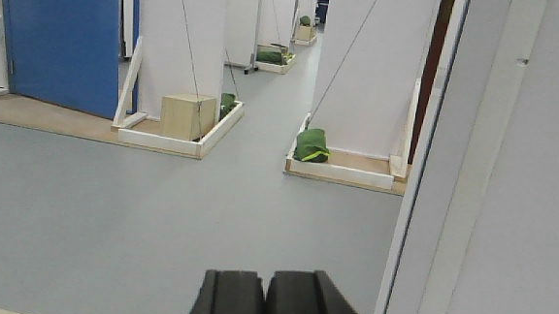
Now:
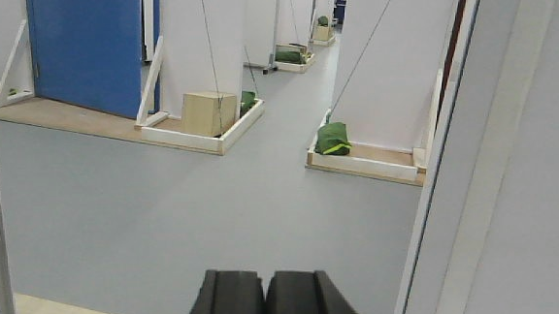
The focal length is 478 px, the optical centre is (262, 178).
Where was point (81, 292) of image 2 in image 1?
[52, 304]
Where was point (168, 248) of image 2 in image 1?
[143, 258]
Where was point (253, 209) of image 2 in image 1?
[231, 217]
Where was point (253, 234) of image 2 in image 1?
[230, 243]
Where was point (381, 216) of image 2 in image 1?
[358, 225]
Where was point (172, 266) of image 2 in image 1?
[147, 277]
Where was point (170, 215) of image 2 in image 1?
[146, 223]
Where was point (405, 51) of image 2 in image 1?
[384, 60]
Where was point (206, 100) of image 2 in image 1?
[185, 103]
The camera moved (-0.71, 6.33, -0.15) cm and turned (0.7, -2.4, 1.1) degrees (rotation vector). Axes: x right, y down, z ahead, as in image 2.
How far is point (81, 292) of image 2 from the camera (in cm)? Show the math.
Same point in image 1: (52, 304)
Lens distortion: small
With the camera's turn undone = (52, 304) rotated by (-0.7, 2.4, -1.1) degrees = (77, 312)
Parallax in y = 312 - 292 = 20 px
Pixels from centre = 312 - 178 = 134 px
Depth = (focal length · move down - pixels from centre · move ahead) / parallax = (478 · 6.33 - 134 · (-0.15)) / 20 = (3025.74 - (-20.1)) / 20 = 3045.84 / 20 = 152.3 cm
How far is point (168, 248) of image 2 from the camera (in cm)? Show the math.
Same point in image 1: (143, 258)
Lens distortion: small
With the camera's turn undone = (143, 258) rotated by (-0.7, 2.4, -1.1) degrees = (165, 265)
Parallax in y = 265 - 248 = 17 px
Pixels from centre = 265 - 178 = 87 px
Depth = (focal length · move down - pixels from centre · move ahead) / parallax = (478 · 6.33 - 87 · (-0.15)) / 17 = (3025.74 - (-13.05)) / 17 = 3038.79 / 17 = 178.8 cm
